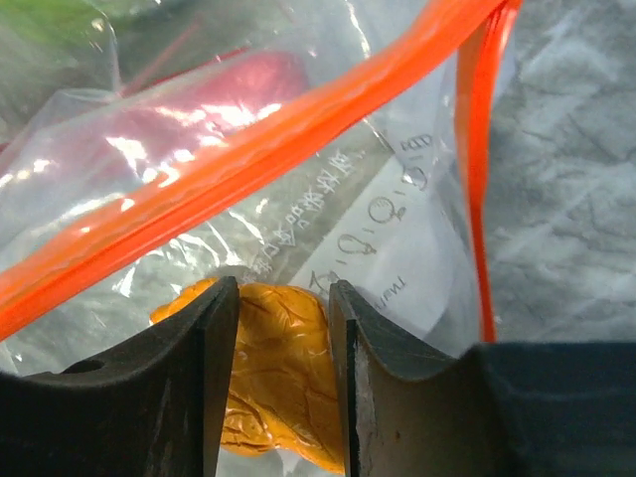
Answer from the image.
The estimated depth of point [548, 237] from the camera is 14.0 centimetres.
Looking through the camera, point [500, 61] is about 13.2 centimetres away.
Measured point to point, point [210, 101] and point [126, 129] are 3.4 centimetres apart.
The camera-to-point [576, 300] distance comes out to 14.2 centimetres.
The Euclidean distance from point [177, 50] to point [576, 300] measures 16.0 centimetres.
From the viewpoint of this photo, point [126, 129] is 15.4 centimetres away.
